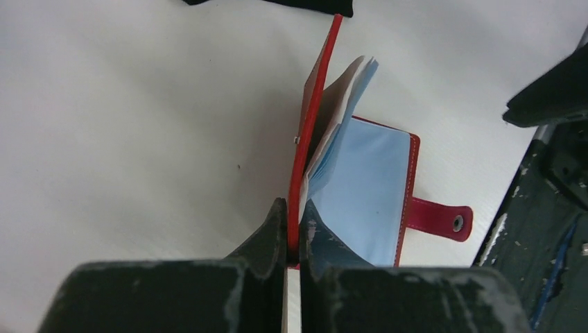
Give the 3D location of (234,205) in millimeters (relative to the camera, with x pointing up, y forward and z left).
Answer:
(-22, 175, 37)

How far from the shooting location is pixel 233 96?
0.184 meters

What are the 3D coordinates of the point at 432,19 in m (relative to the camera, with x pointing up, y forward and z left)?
(0.119, 0.238, -0.107)

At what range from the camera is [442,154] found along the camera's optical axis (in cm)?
22.2

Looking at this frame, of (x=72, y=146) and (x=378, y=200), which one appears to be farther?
(x=378, y=200)

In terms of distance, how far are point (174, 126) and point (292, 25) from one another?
10.4 centimetres

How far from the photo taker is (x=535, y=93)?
4.77 inches

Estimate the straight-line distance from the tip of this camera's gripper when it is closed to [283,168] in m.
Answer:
0.042

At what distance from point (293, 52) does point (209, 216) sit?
4.66 inches

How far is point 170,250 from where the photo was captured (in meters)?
0.162

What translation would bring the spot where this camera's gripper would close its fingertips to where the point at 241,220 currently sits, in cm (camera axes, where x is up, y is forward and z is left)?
(-1.2, 2.5, 3.1)

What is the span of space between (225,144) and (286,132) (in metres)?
0.039

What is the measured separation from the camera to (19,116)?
0.496 ft

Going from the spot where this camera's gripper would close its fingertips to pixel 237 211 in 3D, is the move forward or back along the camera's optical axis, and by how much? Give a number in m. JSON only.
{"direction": "forward", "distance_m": 0.025}

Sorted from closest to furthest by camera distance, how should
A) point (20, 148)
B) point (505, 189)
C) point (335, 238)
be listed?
point (335, 238), point (20, 148), point (505, 189)

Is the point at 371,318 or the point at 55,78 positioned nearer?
the point at 371,318

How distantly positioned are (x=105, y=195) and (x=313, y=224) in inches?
4.67

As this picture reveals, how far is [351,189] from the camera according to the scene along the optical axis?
0.189m

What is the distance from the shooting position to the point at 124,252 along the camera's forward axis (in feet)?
0.509

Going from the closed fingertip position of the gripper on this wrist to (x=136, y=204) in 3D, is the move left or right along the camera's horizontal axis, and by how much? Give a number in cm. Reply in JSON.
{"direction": "left", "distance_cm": 8.5}

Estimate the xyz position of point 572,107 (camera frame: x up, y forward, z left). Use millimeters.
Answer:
(22, 108, -100)

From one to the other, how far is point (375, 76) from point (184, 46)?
0.425 feet

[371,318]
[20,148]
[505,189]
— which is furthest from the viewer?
[505,189]

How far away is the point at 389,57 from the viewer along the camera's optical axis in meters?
0.221

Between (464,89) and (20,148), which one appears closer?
(20,148)

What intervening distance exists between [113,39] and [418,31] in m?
0.212

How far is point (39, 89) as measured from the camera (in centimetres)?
15.5
